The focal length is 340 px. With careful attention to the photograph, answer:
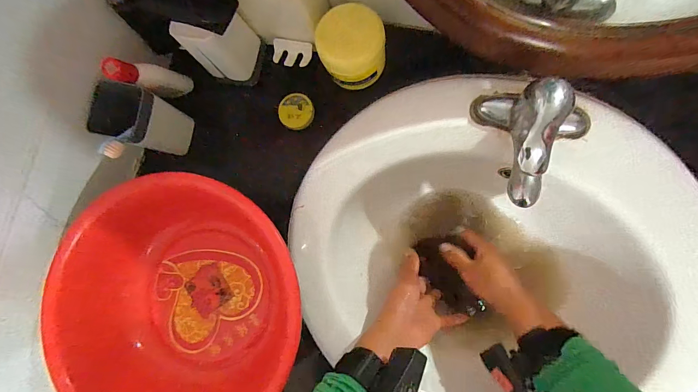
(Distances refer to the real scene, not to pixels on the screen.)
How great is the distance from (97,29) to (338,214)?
355 mm

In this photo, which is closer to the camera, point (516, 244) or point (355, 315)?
point (355, 315)

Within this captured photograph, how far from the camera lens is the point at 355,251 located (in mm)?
475

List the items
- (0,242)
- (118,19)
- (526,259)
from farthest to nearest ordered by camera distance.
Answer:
(526,259), (118,19), (0,242)

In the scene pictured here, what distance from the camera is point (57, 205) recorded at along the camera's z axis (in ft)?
1.314

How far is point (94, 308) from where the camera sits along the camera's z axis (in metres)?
0.405

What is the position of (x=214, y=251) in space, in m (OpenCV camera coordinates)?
(-0.180, 0.075, 0.457)

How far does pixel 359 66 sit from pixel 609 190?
32.4cm

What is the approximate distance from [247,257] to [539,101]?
0.381 m

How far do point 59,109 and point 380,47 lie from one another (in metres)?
0.374

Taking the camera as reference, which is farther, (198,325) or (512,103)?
(198,325)

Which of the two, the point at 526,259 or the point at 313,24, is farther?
the point at 526,259

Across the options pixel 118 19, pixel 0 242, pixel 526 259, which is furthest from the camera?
pixel 526 259

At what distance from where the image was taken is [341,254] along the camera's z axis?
1.485ft

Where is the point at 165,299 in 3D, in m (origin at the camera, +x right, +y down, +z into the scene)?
(-0.243, 0.137, 0.452)

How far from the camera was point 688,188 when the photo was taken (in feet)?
1.242

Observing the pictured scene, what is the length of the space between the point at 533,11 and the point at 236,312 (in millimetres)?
542

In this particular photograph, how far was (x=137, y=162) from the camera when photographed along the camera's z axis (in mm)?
487

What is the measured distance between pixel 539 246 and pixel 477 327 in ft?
0.487

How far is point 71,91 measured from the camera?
389mm

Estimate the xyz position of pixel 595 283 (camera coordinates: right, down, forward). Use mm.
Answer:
(318, 113, 440)

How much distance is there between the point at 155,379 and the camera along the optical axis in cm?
42.4

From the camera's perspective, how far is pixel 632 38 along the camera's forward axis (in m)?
0.356
